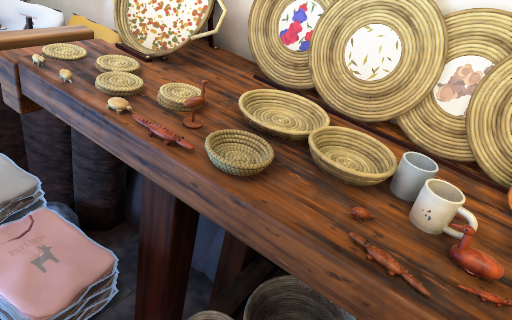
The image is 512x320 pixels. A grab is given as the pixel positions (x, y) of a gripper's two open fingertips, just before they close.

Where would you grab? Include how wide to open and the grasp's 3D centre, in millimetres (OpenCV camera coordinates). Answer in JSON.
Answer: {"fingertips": [[368, 272], [398, 255]], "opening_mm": 69, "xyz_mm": [176, 143, 521]}

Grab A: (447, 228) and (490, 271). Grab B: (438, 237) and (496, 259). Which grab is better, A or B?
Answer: A

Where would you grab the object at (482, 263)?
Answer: [[452, 232], [506, 278]]

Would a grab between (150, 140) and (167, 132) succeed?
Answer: Yes

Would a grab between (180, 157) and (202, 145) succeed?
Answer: No

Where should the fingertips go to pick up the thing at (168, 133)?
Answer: [[150, 143], [172, 130]]

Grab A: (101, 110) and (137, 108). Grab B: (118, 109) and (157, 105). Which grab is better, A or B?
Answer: A

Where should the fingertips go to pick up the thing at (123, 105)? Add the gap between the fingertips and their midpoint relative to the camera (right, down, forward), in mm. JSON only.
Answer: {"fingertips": [[97, 111], [140, 108]], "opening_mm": 79, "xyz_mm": [-258, -95, 717]}

